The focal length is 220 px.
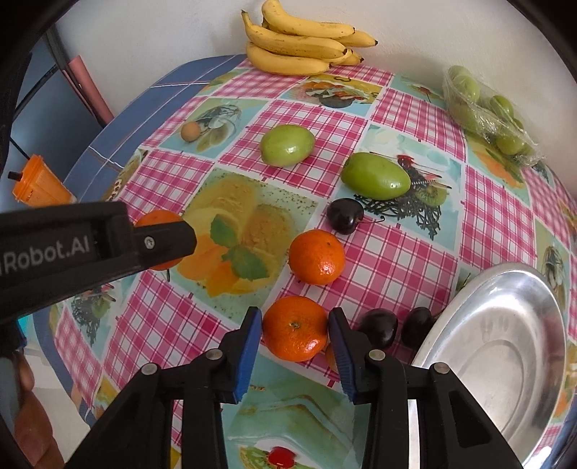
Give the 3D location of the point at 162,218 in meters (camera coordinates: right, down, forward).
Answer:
(-0.073, -0.020, 0.109)

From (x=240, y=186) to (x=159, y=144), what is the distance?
17.1 cm

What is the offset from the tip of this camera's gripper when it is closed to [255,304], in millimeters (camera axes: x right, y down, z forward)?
(-27, -1, 25)

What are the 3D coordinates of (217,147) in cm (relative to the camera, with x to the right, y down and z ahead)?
(-8.4, -11.9, 21.7)

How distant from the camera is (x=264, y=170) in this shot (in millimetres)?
197

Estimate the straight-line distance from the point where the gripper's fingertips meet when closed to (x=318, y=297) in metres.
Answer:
0.030

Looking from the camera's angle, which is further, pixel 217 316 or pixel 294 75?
pixel 294 75

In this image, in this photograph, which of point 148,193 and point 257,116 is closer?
point 148,193

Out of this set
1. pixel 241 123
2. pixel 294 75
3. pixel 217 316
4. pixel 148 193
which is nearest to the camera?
pixel 217 316

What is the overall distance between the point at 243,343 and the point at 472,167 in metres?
0.280

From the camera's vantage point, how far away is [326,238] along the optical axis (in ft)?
0.449

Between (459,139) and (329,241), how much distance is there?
24.3 centimetres

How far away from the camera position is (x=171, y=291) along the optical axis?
0.164 metres

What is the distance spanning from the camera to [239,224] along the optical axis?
0.587 ft

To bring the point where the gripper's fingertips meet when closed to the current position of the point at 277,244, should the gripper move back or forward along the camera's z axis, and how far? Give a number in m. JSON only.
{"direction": "forward", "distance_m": 0.040}

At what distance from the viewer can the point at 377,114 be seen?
0.213 metres

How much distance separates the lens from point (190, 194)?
0.198 m

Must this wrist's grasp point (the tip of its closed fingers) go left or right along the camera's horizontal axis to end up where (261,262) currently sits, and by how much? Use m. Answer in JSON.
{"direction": "left", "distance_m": 0.025}

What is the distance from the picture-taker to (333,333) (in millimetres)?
108

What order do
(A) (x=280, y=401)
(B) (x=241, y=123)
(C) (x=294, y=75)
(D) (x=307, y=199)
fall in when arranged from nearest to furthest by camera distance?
(A) (x=280, y=401), (D) (x=307, y=199), (B) (x=241, y=123), (C) (x=294, y=75)

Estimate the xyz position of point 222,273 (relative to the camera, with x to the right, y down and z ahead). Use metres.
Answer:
(-0.054, 0.015, 0.165)

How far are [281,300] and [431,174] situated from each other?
18.6cm

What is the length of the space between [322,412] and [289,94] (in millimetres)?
344

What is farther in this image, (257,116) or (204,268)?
(257,116)

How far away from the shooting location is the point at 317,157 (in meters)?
0.197

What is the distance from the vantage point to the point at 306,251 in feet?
0.439

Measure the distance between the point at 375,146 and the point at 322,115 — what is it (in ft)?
0.245
